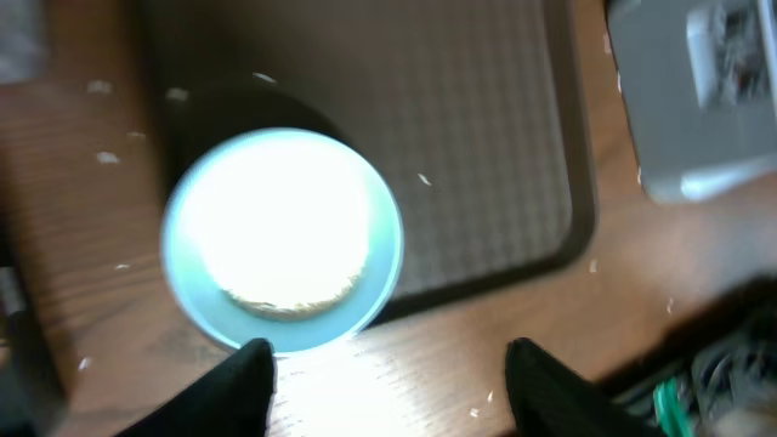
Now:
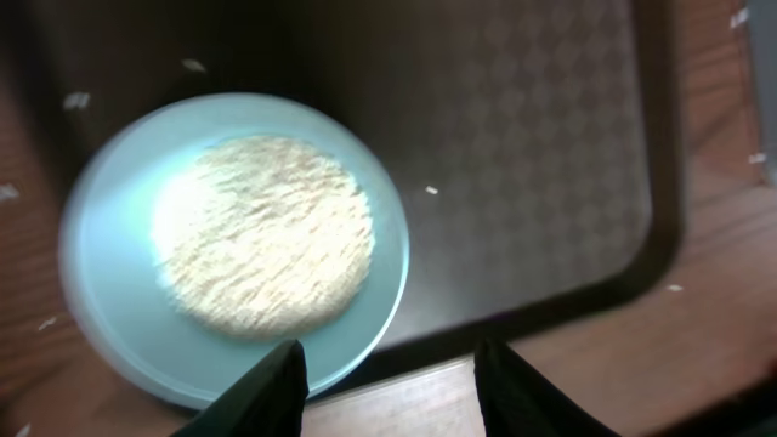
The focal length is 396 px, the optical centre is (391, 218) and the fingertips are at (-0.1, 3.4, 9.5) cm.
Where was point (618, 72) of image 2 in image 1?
[545, 110]
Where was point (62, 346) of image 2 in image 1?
[130, 287]
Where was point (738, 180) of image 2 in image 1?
[629, 195]
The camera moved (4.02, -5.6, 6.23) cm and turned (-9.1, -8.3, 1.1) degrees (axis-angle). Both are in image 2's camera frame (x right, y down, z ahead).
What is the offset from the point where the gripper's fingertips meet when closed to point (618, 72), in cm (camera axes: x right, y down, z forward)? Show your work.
In image 1: (545, 110)
Lens distortion: small
With the camera's turn undone = (545, 110) rotated by (9.1, 8.3, -1.1) degrees = (625, 24)
Shift in y = 24 - 72 = -48 px
Pixels from centre = 24 - 218 = -194 px
Depth = (focal length * move down - pixels from centre * move ahead) / shift = (396 * (-5.6) - (-194) * 6.23) / (-48) = (-2217.6 - (-1208.62)) / (-48) = -1008.98 / (-48) = 21.0 cm
Right of the camera: about 12.2 cm
Down from the camera: about -7.9 cm
From the fingertips = (right, down, depth) - fingertips = (12.2, -7.9, 21.0) - (-0.1, 3.4, 9.5) = (12.3, -11.3, 11.5) cm
If I closed now, would that point be between the fingertips? no
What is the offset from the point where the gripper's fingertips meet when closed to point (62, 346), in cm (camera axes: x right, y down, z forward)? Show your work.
In image 1: (130, 287)
Lens distortion: small
With the camera's turn undone = (130, 287) rotated by (9.1, 8.3, -1.1) degrees = (209, 224)
Shift in x = 209 - 62 = 147 px
Pixels from centre = 209 - 391 = -182 px
Depth = (focal length * move right - pixels from centre * move ahead) / shift = (396 * 4.02 - (-182) * 6.23) / 147 = (1591.92 - (-1133.86)) / 147 = 2725.78 / 147 = 18.5 cm
Right of the camera: about -15.6 cm
Down from the camera: about 6.1 cm
From the fingertips = (right, down, depth) - fingertips = (-15.6, 6.1, 18.5) - (-0.1, 3.4, 9.5) = (-15.5, 2.7, 9.0) cm
If I closed now, would that point be between the fingertips? no
